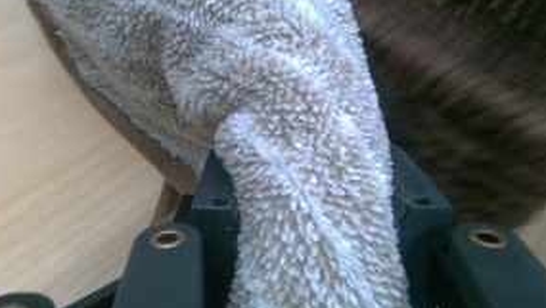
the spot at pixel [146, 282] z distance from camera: 6 cm
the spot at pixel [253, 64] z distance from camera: 8 cm
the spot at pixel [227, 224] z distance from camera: 7 cm
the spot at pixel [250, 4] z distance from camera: 9 cm
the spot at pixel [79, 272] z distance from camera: 18 cm
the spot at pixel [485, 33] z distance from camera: 32 cm
